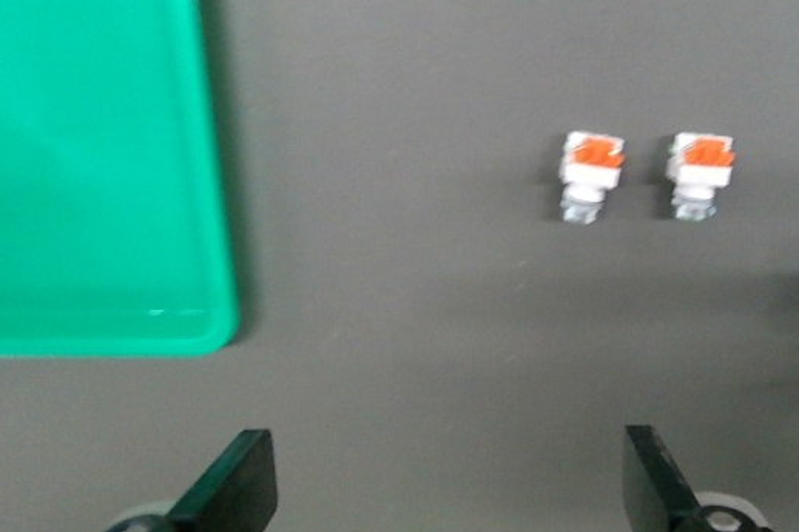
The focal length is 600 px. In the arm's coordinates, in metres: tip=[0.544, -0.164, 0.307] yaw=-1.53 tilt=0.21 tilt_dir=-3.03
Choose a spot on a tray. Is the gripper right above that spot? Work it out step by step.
Tray: pixel (111, 253)
Spot straight below the gripper: (468, 203)
Gap right in the picture ≈ -0.282 m
Gap up in the picture ≈ -0.032 m
Picture right, in the arm's axes = (cos(yaw), sin(yaw)) = (cos(-1.53), sin(-1.53)) = (0.041, -0.999)
Picture up, in the arm's axes = (-sin(yaw), cos(yaw)) = (0.999, 0.041)
Move = gap right × picture right + gap up × picture up = -0.282 × (0.041, -0.999) + (-0.032) × (0.999, 0.041) = (-0.044, 0.280) m
Goal = tip + move = (0.544, -0.164) + (-0.044, 0.280) = (0.500, 0.116) m
Length of the move = √((-0.044)² + 0.280²) = 0.283 m
Lined up (within 0.02 m)? 0.283 ≥ 0.02, so no
